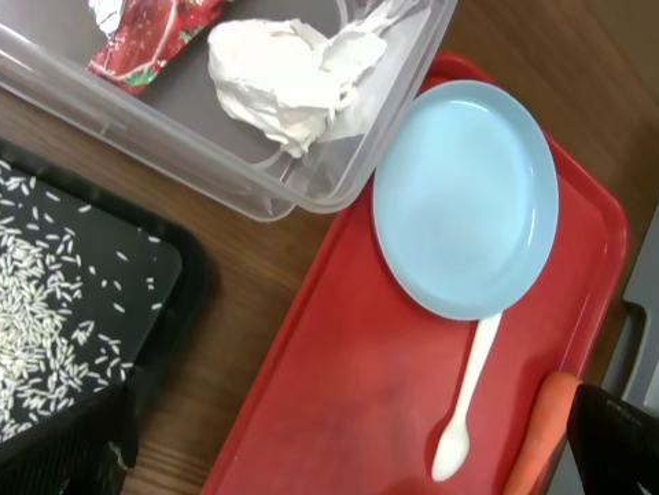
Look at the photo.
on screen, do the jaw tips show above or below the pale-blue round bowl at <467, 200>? below
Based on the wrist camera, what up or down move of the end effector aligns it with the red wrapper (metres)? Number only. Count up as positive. 0.077
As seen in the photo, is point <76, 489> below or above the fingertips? below
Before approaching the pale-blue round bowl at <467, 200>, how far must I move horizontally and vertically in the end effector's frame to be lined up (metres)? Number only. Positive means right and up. [0.091, -0.052]
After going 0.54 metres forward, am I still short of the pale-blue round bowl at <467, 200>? no
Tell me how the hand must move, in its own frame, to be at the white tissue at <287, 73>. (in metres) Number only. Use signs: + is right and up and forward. [-0.037, 0.051, 0.191]
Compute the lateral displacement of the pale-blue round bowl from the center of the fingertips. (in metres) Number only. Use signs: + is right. 0.091
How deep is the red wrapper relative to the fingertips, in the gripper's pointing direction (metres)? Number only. 0.204
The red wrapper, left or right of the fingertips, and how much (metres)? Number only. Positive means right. -0.108
